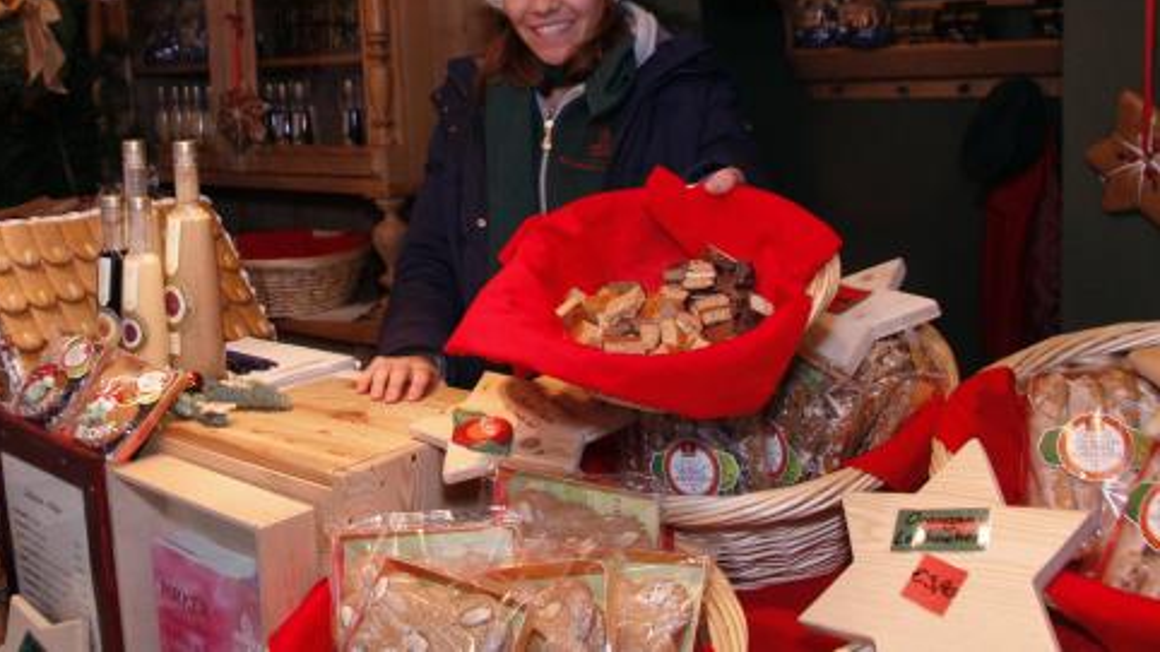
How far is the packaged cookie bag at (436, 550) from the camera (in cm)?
108.5
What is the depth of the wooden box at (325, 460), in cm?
131.5
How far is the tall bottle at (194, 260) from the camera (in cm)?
156.7
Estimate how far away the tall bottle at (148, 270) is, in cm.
155.2
